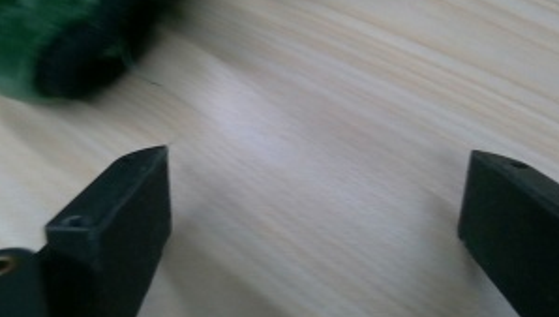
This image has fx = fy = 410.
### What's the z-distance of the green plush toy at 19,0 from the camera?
110 millimeters

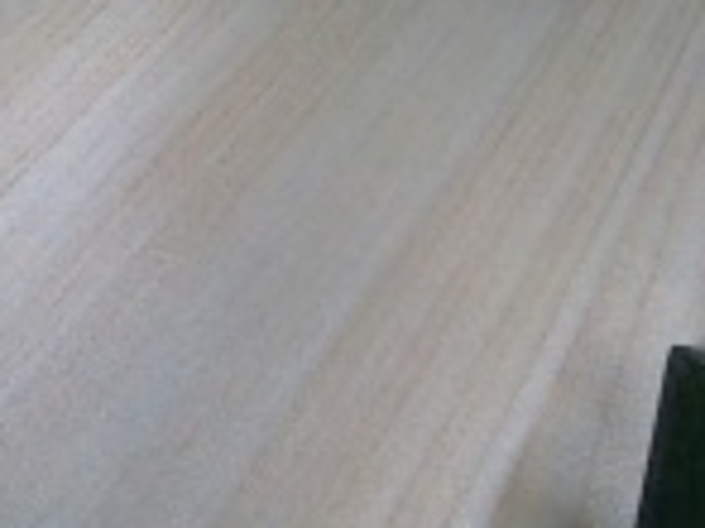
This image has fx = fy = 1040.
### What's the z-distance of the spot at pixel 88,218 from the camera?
119 millimeters

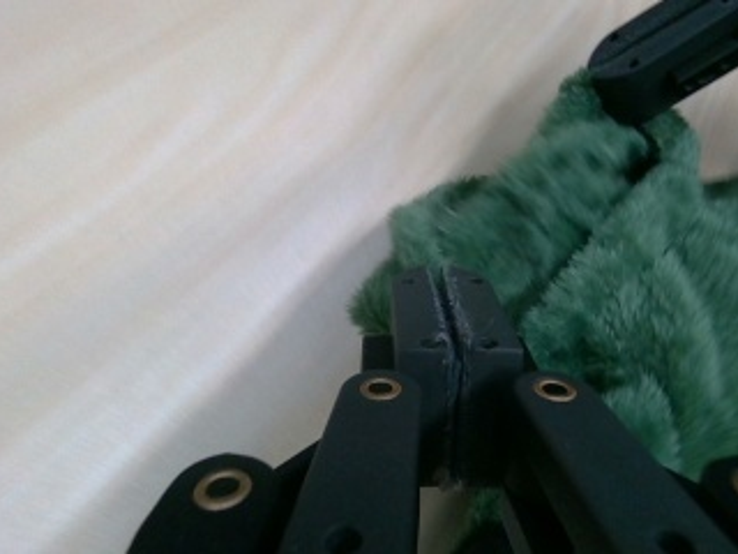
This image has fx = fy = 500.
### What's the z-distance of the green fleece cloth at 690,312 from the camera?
125 millimeters

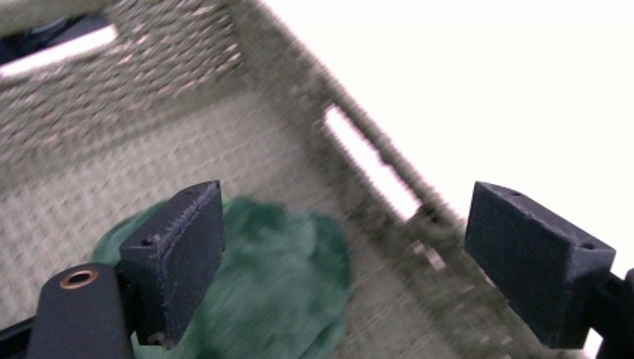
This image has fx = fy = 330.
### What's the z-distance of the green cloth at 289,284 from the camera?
206 millimeters

